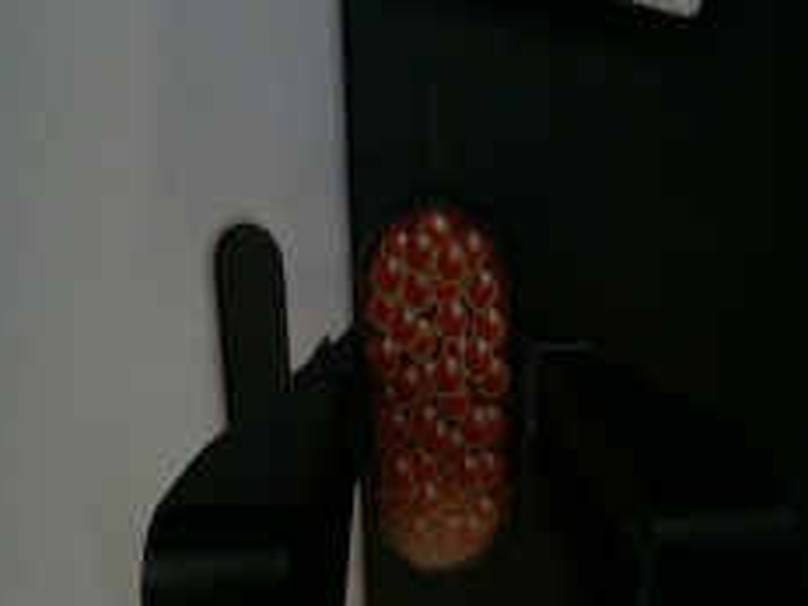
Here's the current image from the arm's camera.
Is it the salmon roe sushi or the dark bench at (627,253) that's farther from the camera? The dark bench
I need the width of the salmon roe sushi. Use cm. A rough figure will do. 3 centimetres
